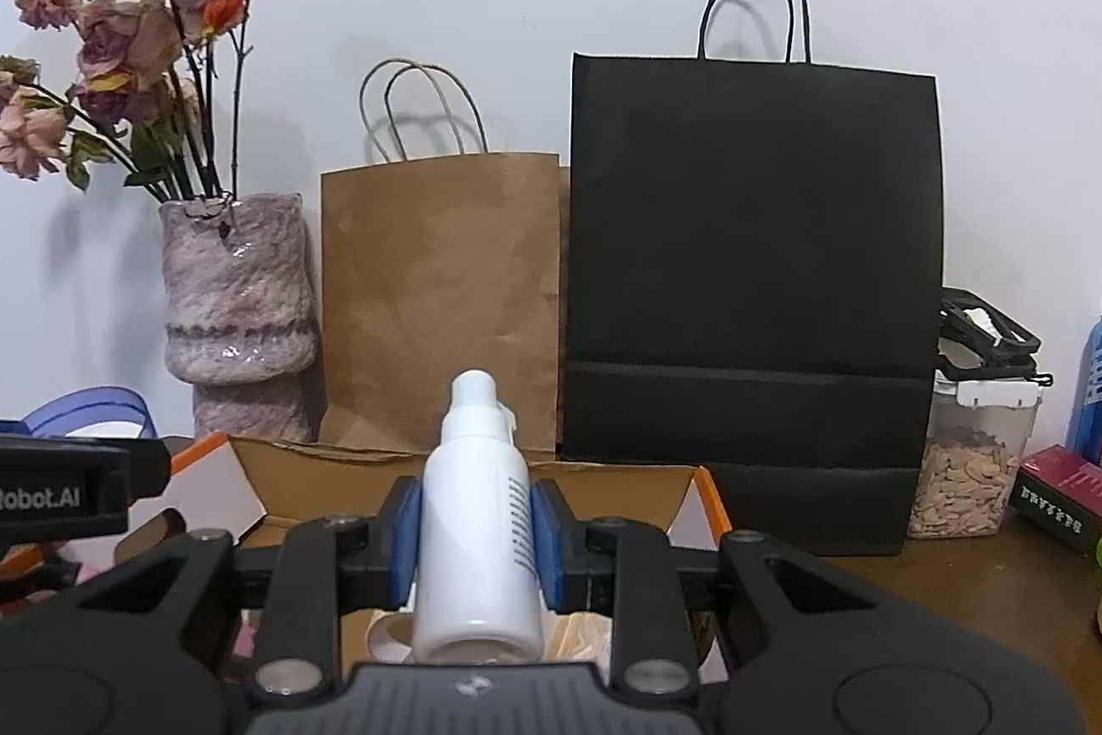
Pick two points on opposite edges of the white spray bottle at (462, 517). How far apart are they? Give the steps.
Real size ≈ 2.3 cm
Endpoints: (421, 517), (530, 517)
Size in pixels = 530 - 421 = 109 px
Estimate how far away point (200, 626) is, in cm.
6.8
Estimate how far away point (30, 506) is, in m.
0.107
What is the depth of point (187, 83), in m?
0.435
